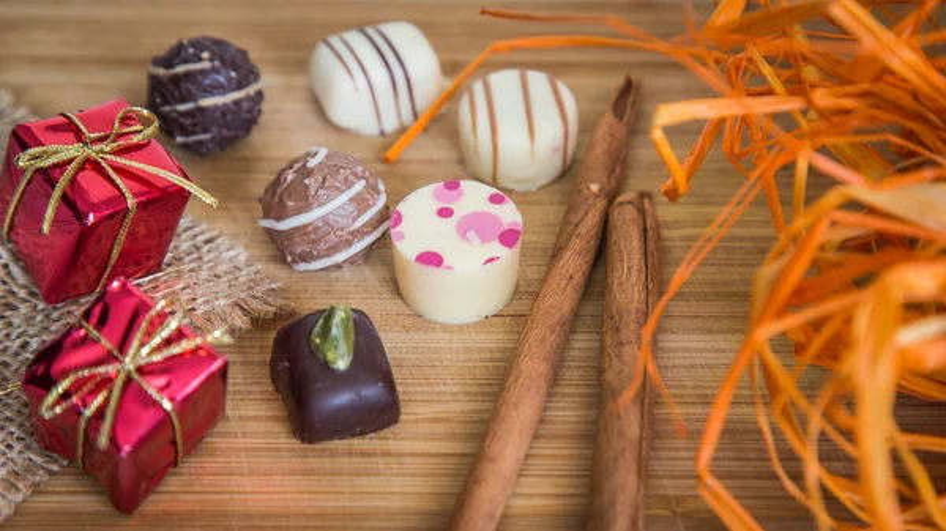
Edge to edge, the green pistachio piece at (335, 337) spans 0.9 centimeters.
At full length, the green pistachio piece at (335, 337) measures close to 1.3 centimeters.
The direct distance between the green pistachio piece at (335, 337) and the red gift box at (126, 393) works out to 4.4 centimeters.
